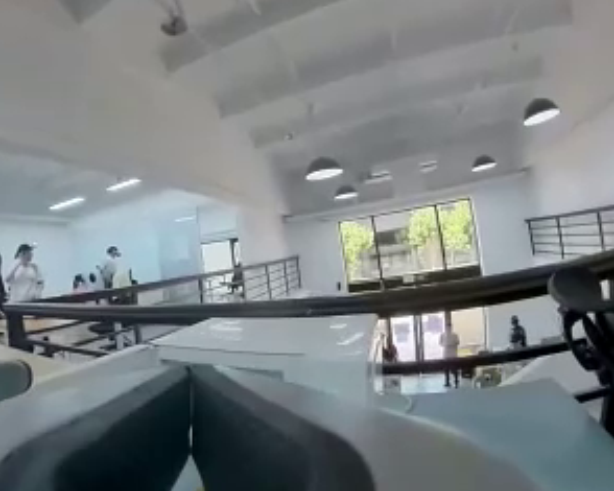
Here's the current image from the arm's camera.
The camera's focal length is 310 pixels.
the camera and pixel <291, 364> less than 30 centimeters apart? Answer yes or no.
No.
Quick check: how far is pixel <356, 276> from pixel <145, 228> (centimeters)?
385.3
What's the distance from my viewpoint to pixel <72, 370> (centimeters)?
41.1
